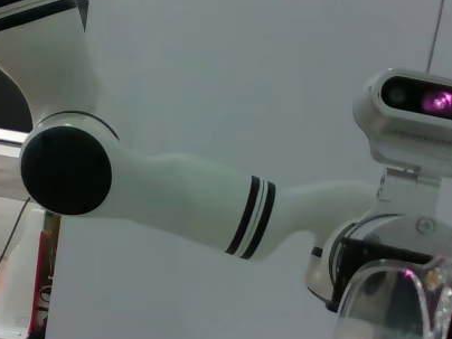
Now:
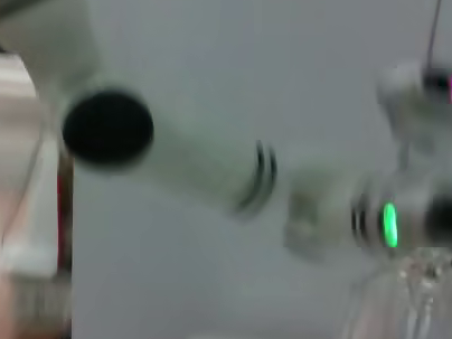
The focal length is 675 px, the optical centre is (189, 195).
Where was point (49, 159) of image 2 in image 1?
[33, 221]
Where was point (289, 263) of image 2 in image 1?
[267, 334]
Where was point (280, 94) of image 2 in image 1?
[271, 164]
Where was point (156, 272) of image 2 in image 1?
[132, 331]
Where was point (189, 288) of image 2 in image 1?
out of view
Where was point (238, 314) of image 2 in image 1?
out of view
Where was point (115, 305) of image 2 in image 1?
out of view
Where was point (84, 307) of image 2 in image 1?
out of view
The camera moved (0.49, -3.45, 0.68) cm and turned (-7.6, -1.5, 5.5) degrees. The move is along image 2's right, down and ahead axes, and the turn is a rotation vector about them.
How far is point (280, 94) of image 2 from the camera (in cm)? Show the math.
Same point in image 1: (271, 164)
Lens distortion: small
Without the rotation = (271, 164) rotated by (7.6, 1.5, -5.5) degrees = (283, 64)
Shift in y = 64 − 94 = -30 px
Pixels from centre = 64 − 195 = -131 px
Depth = (focal length × move down − pixels from centre × move ahead) ÷ shift = (675 × (-3.45) − (-131) × 0.68) ÷ (-30) = (-2328.75 − (-89.08)) ÷ (-30) = -2239.67 ÷ (-30) = 74.7 cm
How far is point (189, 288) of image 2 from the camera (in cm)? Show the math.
Same point in image 1: out of view, so can't triangulate
Estimated depth ≈ 81.8 cm
